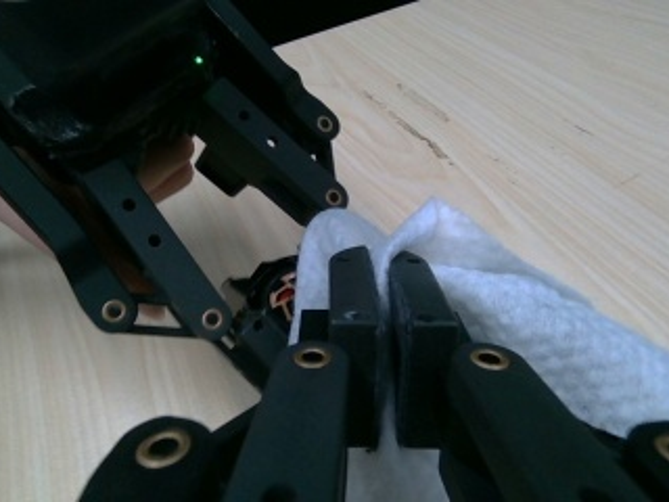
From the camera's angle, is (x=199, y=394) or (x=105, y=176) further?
(x=199, y=394)

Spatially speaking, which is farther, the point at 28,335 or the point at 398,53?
the point at 398,53

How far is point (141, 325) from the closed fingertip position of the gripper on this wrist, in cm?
5.7

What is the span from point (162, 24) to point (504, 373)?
0.311 ft

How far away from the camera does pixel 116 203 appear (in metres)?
0.10

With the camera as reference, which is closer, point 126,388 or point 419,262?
point 419,262

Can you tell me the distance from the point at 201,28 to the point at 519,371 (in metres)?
0.10

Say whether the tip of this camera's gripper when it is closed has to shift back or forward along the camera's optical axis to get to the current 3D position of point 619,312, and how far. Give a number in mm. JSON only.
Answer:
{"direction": "forward", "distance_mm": 72}

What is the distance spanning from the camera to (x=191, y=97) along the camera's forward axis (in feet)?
0.38

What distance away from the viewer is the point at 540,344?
0.314 feet

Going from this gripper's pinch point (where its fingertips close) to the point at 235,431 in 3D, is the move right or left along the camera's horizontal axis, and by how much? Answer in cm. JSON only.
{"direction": "left", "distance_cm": 2.1}

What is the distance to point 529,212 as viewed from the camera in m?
0.23

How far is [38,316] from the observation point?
0.21 meters

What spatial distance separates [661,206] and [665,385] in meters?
0.17

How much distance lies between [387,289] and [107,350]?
0.15m

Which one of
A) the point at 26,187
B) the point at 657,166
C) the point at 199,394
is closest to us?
the point at 26,187

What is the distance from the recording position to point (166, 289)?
107 millimetres

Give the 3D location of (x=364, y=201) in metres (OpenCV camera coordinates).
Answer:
(0.016, -0.026, 0.242)

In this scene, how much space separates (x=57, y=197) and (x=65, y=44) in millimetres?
34

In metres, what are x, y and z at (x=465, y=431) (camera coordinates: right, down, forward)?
(0.019, 0.026, 0.066)

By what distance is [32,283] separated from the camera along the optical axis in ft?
0.74

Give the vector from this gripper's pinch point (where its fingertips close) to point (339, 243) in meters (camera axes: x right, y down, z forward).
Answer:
(-0.006, -0.008, 0.004)

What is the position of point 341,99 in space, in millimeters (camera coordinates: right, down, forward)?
(5, -105, 315)

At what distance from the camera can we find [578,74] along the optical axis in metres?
0.31

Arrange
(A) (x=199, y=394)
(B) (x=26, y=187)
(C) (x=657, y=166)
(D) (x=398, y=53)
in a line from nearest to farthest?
(B) (x=26, y=187)
(A) (x=199, y=394)
(C) (x=657, y=166)
(D) (x=398, y=53)

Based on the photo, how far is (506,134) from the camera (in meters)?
0.27
